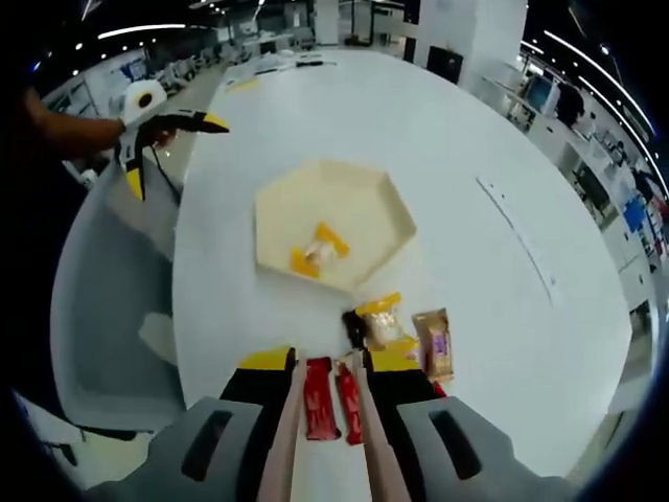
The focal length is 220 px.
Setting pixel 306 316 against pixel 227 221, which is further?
pixel 227 221

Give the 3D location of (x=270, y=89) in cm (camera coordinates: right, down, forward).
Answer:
(-22.6, -60.7, 63.6)

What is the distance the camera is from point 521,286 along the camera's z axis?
0.834 ft

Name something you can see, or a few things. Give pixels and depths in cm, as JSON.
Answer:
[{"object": "tan packet", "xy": [435, 346], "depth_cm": 20.8}, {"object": "yellow packet", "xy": [383, 320], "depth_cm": 22.1}]

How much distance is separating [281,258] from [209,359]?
15.9 centimetres

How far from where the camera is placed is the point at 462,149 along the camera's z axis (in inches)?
16.92

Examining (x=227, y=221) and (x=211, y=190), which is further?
(x=211, y=190)

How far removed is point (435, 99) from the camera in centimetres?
60.2

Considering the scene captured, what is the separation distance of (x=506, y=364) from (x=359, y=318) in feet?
0.730

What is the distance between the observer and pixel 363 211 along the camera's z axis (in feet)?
1.032

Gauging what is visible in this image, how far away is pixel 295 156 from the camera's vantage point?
0.394m

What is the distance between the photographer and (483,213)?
1.065 ft

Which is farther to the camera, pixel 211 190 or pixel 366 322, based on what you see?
pixel 211 190

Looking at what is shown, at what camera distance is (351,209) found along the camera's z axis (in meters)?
0.317

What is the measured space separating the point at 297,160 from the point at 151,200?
29.0cm

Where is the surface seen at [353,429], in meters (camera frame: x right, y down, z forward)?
(0.023, 0.179, 0.172)

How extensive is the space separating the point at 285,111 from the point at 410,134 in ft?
1.097

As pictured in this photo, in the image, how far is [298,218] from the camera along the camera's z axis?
31.0 cm
